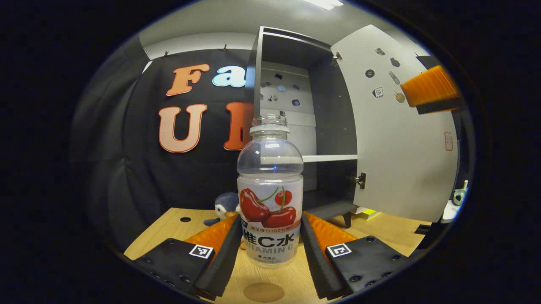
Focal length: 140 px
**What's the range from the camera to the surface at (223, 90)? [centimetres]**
67.8

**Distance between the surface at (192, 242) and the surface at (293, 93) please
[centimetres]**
74.8

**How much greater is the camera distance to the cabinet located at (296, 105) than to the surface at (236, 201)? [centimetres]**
29.9

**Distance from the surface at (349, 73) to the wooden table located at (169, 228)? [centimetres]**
100.8

